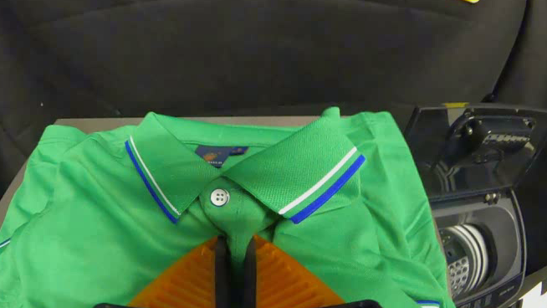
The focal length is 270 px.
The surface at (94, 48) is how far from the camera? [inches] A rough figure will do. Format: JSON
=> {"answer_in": 21}
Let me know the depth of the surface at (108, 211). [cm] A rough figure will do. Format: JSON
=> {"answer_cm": 16}
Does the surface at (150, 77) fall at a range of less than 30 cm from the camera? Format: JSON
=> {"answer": false}
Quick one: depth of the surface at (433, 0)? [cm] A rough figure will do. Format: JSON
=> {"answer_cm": 52}
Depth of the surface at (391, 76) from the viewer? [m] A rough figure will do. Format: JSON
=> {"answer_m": 0.72}
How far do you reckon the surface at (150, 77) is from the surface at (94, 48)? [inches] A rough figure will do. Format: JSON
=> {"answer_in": 7}
